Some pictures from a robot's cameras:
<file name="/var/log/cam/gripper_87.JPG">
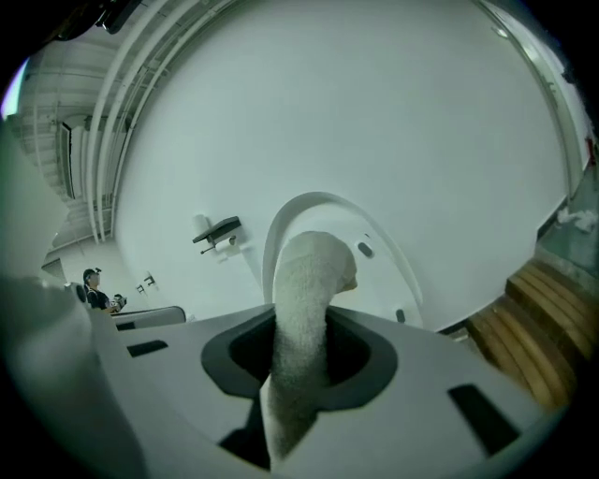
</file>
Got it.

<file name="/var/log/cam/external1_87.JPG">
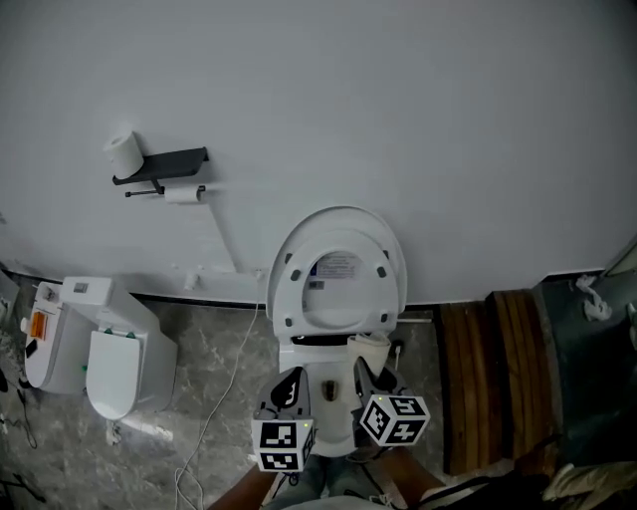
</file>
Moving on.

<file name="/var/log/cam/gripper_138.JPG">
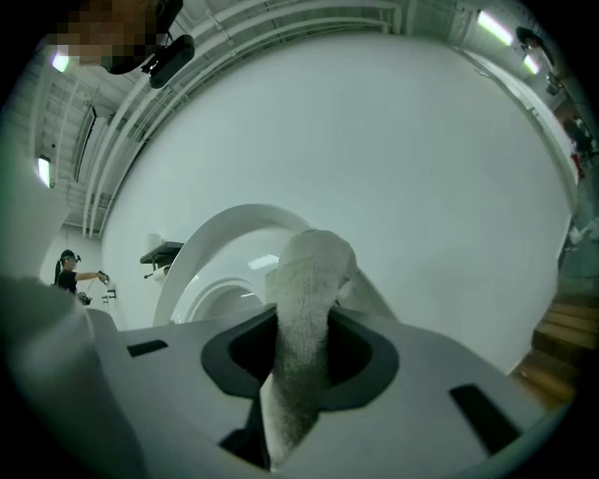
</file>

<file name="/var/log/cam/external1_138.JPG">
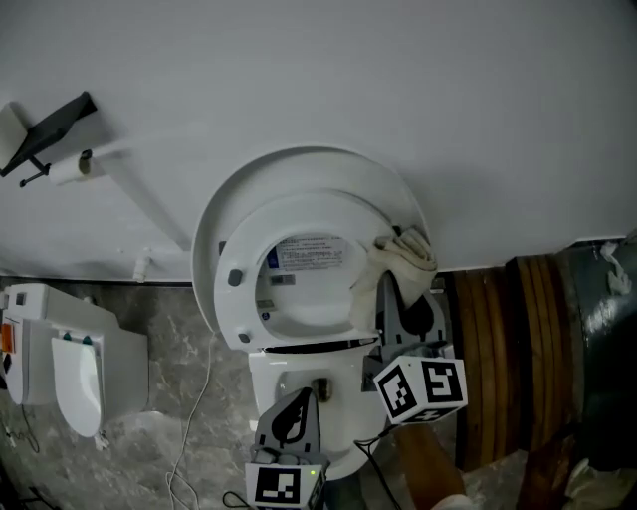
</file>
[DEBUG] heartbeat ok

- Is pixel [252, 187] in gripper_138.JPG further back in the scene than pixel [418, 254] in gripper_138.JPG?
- yes
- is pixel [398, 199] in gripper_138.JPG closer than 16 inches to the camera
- yes
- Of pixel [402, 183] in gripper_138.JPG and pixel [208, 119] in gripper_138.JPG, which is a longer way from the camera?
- pixel [208, 119] in gripper_138.JPG
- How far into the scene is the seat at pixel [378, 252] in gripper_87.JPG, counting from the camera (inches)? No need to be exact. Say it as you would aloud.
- fourteen inches
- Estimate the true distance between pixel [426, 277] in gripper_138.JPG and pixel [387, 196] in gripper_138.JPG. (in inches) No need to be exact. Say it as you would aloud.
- nine inches
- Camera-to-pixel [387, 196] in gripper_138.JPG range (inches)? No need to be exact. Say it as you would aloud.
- twelve inches
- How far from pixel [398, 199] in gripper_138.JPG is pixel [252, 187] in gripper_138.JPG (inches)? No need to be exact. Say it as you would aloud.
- sixteen inches
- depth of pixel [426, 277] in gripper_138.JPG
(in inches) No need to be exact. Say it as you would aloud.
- ten inches
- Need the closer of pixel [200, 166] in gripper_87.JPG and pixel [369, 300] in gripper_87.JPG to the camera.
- pixel [369, 300] in gripper_87.JPG
